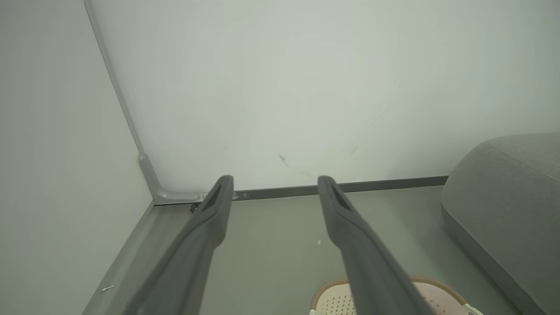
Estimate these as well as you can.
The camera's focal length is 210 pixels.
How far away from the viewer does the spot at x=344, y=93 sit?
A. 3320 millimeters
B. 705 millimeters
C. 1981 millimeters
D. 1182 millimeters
B
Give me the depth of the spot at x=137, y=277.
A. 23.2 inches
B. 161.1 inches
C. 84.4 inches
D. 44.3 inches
A
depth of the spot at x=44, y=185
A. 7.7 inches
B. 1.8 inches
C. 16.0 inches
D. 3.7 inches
C
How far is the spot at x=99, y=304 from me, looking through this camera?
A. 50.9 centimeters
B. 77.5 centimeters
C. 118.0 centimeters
A
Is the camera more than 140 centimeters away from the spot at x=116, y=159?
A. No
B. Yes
A
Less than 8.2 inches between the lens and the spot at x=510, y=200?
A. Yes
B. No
B
